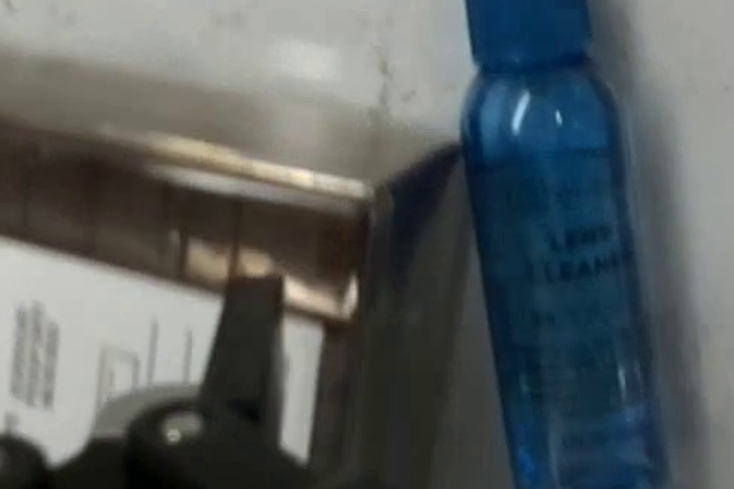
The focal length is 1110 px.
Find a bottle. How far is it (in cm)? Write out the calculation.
Location: (539, 109)
Endpoints: (469, 193), (623, 172)
Size in pixels = √((623 − 469)² + (193 − 172)²) = 155 px
Physical size ≈ 3.0 cm
Depth = focal length × physical size ÷ size in pixels = 1110 × 3.0 ÷ 155 = 21.5 cm
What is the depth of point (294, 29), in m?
0.24
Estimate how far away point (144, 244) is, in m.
0.18
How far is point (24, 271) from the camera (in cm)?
19.2
